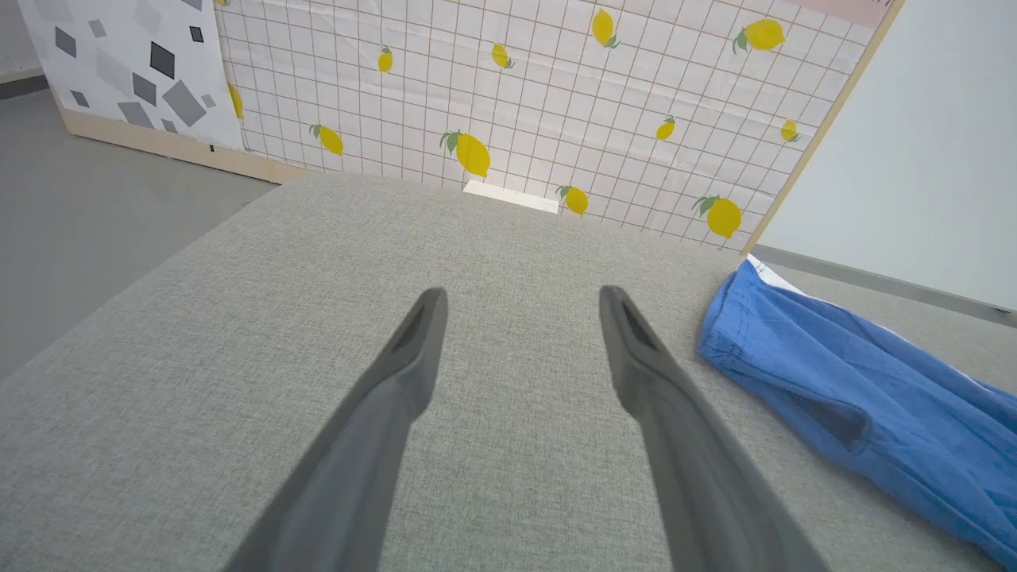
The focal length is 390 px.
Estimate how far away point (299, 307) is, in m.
0.247
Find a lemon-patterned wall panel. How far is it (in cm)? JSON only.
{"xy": [516, 96], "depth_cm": 80.8}
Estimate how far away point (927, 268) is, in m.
1.082
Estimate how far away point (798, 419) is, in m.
0.225
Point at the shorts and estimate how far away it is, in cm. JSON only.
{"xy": [858, 397], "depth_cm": 21.7}
